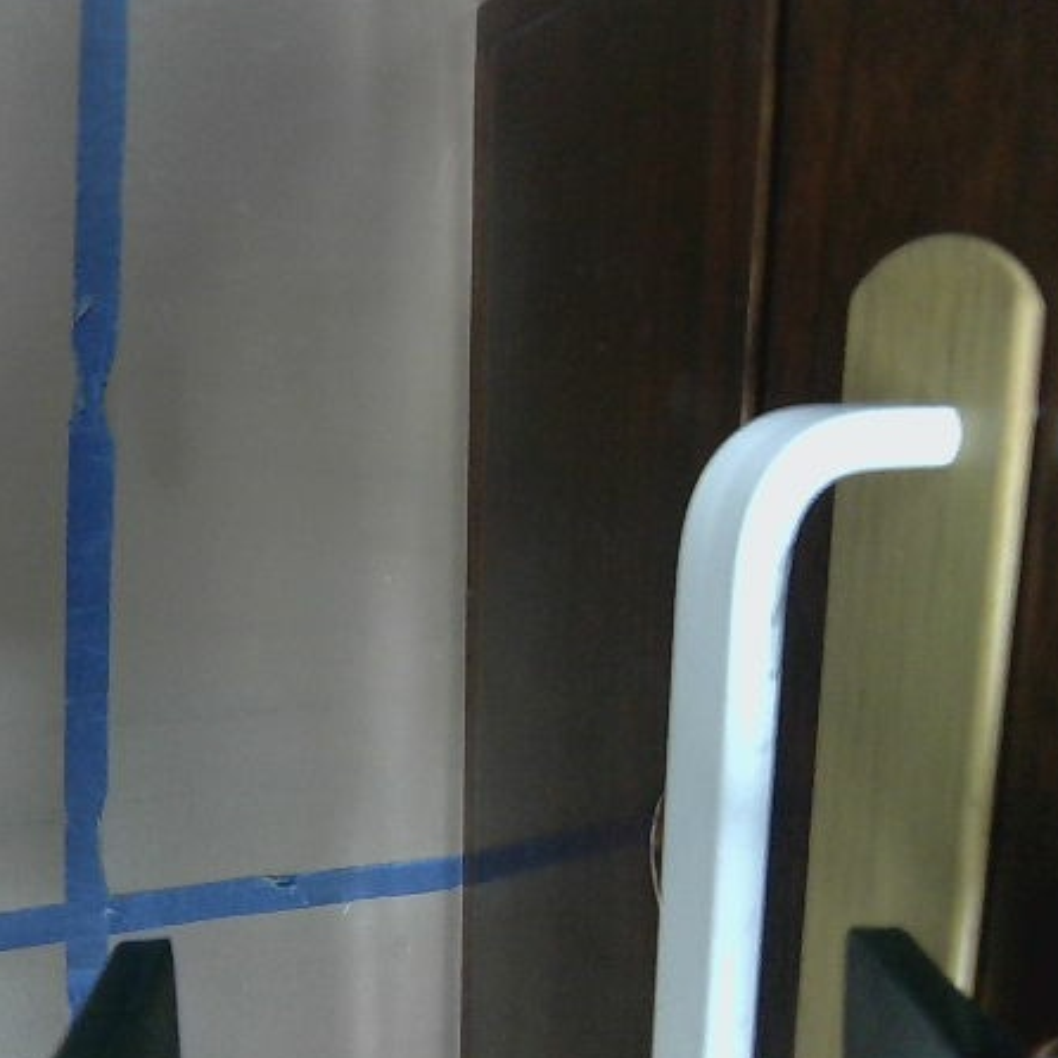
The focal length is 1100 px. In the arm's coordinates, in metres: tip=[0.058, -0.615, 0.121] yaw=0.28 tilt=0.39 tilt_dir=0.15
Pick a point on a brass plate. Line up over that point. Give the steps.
Brass plate: at (947, 703)
Going straight down, the gripper lands at: (273, 714)
Gap right in the image ≈ 0.048 m
Gap up in the image ≈ 0.040 m
Image right, in the arm's axes = (cos(yaw), sin(yaw)) = (cos(0.28), sin(0.28)) = (0.961, 0.276)
Image up, in the arm's axes = (-sin(yaw), cos(yaw)) = (-0.276, 0.961)
Move = gap right × image right + gap up × image up = 0.048 × (0.961, 0.276) + 0.040 × (-0.276, 0.961) = (0.035, 0.052) m
New position = tip + move = (0.058, -0.615) + (0.035, 0.052) = (0.093, -0.563) m
Distance to move = √(0.035² + 0.052²) = 0.063 m
Lined up to begin with (within 0.02 m)? 0.063 ≥ 0.02, so no
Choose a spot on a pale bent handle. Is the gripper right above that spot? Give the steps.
Pale bent handle: at (731, 774)
Going straight down, the gripper lands at: (273, 714)
Gap right in the image ≈ 0.017 m
Gap up in the image ≈ 0.035 m, ignoring height (the point only appears below the landing spot because of the viewpoint)
Image right, in the arm's axes = (cos(yaw), sin(yaw)) = (cos(0.28), sin(0.28)) = (0.961, 0.276)
Image up, in the arm's axes = (-sin(yaw), cos(yaw)) = (-0.276, 0.961)
Move = gap right × image right + gap up × image up = 0.017 × (0.961, 0.276) + 0.035 × (-0.276, 0.961) = (0.007, 0.038) m
New position = tip + move = (0.058, -0.615) + (0.007, 0.038) = (0.065, -0.577) m
Distance to move = √(0.007² + 0.038²) = 0.039 m
Lined up (within 0.02 m)? 0.039 ≥ 0.02, so no
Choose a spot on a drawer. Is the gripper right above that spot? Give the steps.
Drawer: at (598, 584)
Going straight down, the gripper lands at: (273, 714)
Gap right in the image ≈ 0.052 m
Gap up in the image ≈ 0.041 m
Image right, in the arm's axes = (cos(yaw), sin(yaw)) = (cos(0.28), sin(0.28)) = (0.961, 0.276)
Image up, in the arm's axes = (-sin(yaw), cos(yaw)) = (-0.276, 0.961)
Move = gap right × image right + gap up × image up = 0.052 × (0.961, 0.276) + 0.041 × (-0.276, 0.961) = (0.039, 0.054) m
New position = tip + move = (0.058, -0.615) + (0.039, 0.054) = (0.097, -0.561) m
Distance to move = √(0.039² + 0.054²) = 0.067 m
Lined up (within 0.02 m)? 0.067 ≥ 0.02, so no
